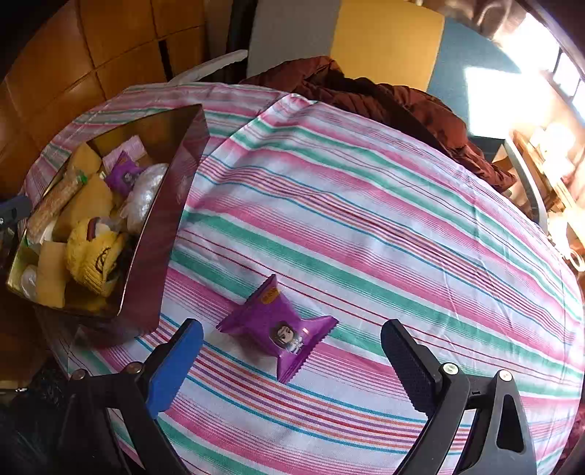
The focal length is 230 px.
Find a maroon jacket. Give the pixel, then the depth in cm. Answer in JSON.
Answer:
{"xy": [384, 99], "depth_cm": 35.8}

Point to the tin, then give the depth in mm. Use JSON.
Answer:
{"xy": [161, 234], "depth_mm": 162}

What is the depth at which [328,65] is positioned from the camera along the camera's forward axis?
1.330 feet

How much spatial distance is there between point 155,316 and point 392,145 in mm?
359

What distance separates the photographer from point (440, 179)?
260mm

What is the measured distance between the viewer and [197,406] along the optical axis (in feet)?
0.419

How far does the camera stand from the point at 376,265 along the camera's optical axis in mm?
194

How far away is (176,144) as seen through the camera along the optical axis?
0.265 meters

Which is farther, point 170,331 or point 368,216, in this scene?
point 368,216

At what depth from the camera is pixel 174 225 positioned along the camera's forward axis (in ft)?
0.617

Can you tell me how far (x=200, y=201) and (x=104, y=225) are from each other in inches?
4.13

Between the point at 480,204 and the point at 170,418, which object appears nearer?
the point at 170,418

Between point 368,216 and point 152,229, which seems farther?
point 368,216

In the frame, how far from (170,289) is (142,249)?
4.8 centimetres

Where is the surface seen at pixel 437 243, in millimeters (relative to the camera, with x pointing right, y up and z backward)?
(160, 13, -209)

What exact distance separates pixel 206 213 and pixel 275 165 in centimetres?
9.5

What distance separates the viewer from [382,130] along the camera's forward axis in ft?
0.985

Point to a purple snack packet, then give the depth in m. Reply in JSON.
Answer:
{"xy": [278, 327], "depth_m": 0.133}

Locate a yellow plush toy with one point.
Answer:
[95,259]

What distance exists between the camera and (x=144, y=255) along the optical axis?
0.451 feet

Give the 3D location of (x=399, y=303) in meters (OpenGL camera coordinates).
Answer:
(0.094, -0.042, -0.179)
